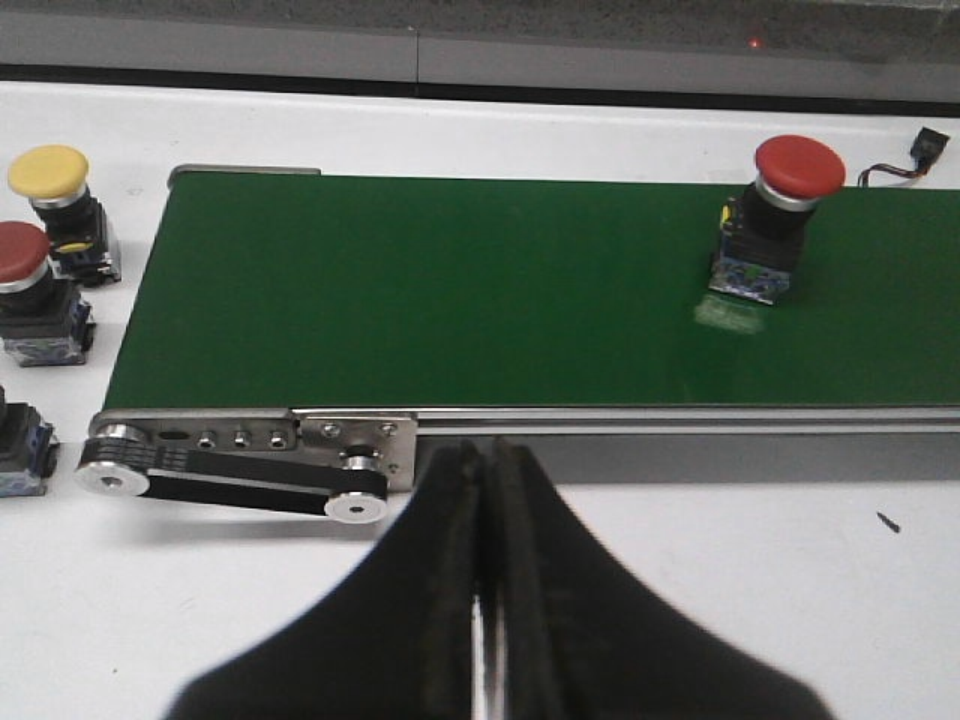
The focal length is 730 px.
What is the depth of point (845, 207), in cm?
41.4
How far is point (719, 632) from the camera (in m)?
0.334
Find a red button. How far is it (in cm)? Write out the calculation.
Pixel: (798, 165)
Endpoints: (756, 152), (844, 181)
Size in the image = sqrt((844 - 756)**2 + (181 - 152)**2) = 93 px
Actual size ~ 3.9 cm
Distance from the camera = focal length * actual size / size in the image = 730 * 3.9 / 93 = 30.6 cm
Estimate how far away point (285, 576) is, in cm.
33.5
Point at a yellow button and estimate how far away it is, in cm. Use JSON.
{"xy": [48, 171], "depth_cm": 37.9}
